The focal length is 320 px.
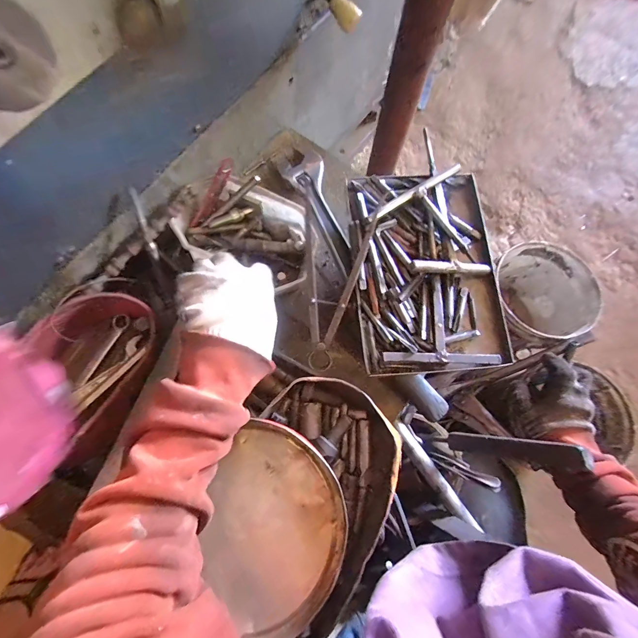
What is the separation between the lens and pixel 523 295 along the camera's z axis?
0.727 m

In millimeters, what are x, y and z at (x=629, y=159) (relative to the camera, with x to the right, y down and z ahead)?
(727, -371, 740)

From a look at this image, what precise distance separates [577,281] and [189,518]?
0.730 meters

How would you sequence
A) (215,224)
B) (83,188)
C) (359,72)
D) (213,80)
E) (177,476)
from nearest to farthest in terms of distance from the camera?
(177,476) < (83,188) < (213,80) < (215,224) < (359,72)

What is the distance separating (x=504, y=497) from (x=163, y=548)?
0.483 metres

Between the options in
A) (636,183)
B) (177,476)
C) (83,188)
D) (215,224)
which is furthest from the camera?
(636,183)

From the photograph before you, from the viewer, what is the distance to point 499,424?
55.6 cm

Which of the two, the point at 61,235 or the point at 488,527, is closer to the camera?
the point at 61,235

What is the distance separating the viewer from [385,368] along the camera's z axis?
1.181 feet

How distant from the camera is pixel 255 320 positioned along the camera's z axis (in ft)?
1.063

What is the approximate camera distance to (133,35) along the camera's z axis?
0.875ft

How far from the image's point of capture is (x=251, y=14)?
13.57 inches

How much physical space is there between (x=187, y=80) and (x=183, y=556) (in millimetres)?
425

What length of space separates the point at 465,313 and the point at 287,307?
0.220m

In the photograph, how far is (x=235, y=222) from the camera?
1.414 feet

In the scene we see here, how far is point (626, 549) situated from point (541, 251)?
487 mm

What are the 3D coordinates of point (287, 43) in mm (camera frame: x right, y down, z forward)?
(-39, -346, 404)

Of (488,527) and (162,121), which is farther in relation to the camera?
(488,527)

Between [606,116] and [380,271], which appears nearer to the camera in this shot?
[380,271]

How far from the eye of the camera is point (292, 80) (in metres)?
0.443

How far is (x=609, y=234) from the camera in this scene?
77.2cm

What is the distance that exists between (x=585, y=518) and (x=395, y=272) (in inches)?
17.59

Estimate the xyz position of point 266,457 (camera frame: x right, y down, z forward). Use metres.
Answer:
(-0.051, 0.134, 0.313)
